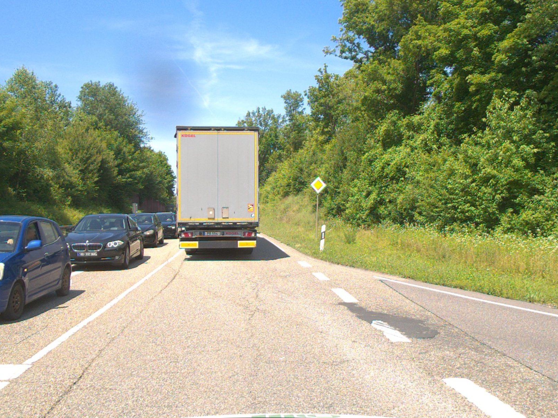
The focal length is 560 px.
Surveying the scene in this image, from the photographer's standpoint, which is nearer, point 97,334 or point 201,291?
point 97,334

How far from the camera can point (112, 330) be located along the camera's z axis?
731 centimetres

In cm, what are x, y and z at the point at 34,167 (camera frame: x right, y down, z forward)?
(-1809, -297, 4118)

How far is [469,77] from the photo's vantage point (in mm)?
24013

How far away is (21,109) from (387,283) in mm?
34066

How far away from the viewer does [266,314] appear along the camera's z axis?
870 cm

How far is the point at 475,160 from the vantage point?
22768 millimetres

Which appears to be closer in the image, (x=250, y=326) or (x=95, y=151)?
(x=250, y=326)

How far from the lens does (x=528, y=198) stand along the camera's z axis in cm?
2029

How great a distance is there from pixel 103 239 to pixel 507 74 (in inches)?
824

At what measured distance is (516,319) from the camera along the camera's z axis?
339 inches

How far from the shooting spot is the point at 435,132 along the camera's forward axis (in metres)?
25.9

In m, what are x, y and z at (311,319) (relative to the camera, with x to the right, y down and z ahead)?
(0.48, 1.57, 8.38)

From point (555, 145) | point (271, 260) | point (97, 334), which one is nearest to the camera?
point (97, 334)

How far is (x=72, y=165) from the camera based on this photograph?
52.0m

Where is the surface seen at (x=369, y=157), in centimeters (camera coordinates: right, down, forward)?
(467, -253, 2929)

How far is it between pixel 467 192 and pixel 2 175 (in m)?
27.8

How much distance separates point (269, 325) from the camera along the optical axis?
7741 millimetres

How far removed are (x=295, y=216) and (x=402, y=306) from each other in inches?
1383

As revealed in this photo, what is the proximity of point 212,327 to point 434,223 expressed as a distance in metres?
17.5

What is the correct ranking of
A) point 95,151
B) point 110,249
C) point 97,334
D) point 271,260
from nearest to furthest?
point 97,334 < point 110,249 < point 271,260 < point 95,151

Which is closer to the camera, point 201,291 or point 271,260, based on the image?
point 201,291

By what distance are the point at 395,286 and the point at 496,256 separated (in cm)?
491
